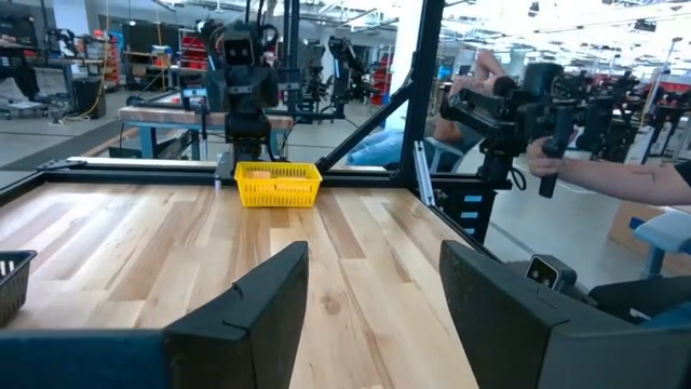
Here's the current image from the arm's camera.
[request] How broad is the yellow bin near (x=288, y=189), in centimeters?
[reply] About 14.3 cm across.
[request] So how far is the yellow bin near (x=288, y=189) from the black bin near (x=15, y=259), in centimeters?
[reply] Around 37.1 cm.
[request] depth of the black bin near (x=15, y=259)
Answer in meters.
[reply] Approximately 0.332 m.
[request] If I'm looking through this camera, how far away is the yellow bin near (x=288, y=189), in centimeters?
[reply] Estimated at 62.7 cm.
